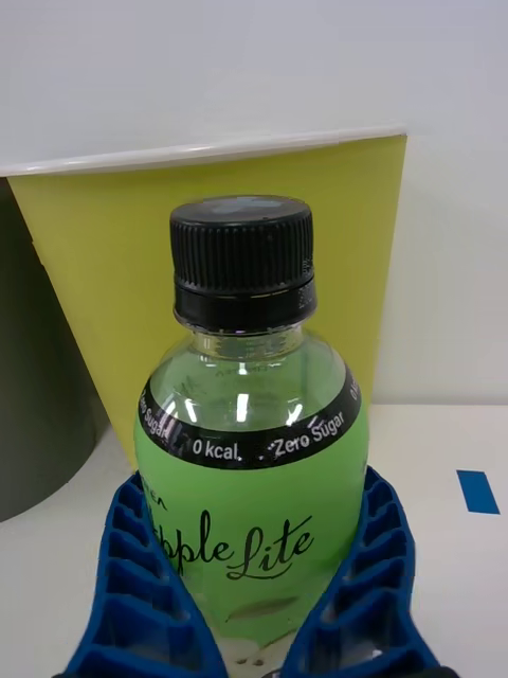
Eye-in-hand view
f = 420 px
Estimate, in the real 3D scene, the distance from the green plastic bottle at (251, 466) to the spot at pixel (350, 1).
a) 29cm
b) 9cm
c) 16cm
a
Please tell me the depth of the spot at pixel (74, 586) as seen from the camera.
a) 16cm
b) 25cm
c) 11cm
b
From the camera, how far is the spot at pixel (73, 481)?
a) 33cm
b) 61cm
a
